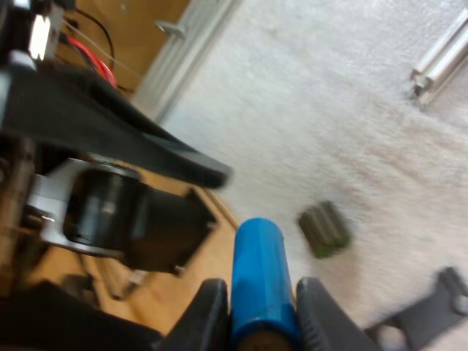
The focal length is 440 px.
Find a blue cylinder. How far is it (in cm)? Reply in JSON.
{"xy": [262, 300], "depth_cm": 10.1}
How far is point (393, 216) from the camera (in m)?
0.397
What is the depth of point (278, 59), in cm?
53.7
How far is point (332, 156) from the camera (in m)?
0.453
